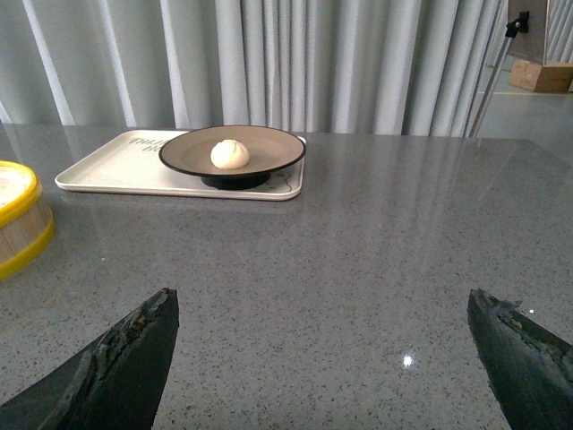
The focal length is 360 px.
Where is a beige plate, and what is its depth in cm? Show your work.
Location: (275, 150)
Edge pixels: (160, 151), (304, 151)
Apparent size = 304 - 160 = 144 px
Actual size ≈ 21.7 cm
Depth = focal length × actual size / apparent size = 360 × 21.7 / 144 = 54.2 cm
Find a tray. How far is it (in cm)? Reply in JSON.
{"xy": [126, 166], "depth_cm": 60.2}
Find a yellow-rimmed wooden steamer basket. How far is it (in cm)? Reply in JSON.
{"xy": [27, 219], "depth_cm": 37.4}
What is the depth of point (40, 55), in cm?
72.7
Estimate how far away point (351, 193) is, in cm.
52.8
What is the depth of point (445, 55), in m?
0.688
